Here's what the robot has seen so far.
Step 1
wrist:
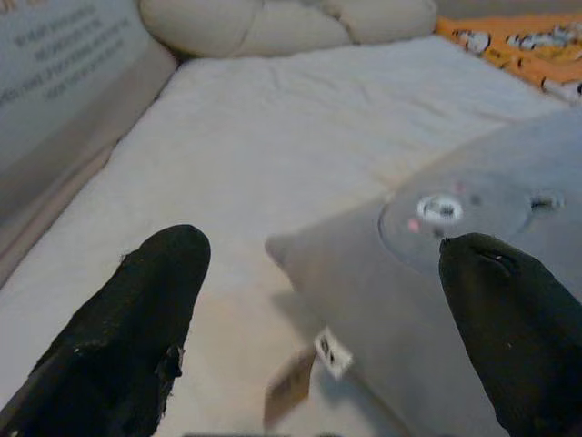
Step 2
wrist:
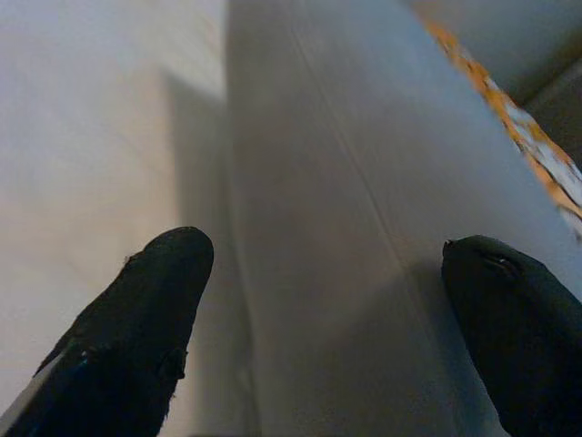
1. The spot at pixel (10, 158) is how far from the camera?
around 22.2cm
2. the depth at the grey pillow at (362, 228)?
around 11.5cm
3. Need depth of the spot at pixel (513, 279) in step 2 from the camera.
around 7.4cm
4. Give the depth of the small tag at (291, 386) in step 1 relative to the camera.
around 24.4cm
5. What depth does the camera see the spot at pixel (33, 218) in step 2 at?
around 21.0cm
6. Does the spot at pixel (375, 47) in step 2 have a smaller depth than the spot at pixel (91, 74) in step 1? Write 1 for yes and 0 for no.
1
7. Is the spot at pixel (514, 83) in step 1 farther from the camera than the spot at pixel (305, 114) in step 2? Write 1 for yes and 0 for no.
1
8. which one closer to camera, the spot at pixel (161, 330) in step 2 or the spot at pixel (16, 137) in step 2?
the spot at pixel (161, 330) in step 2
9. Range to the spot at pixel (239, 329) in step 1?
around 30.7cm
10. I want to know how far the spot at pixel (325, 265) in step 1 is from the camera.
around 22.6cm
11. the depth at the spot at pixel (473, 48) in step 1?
around 85.6cm
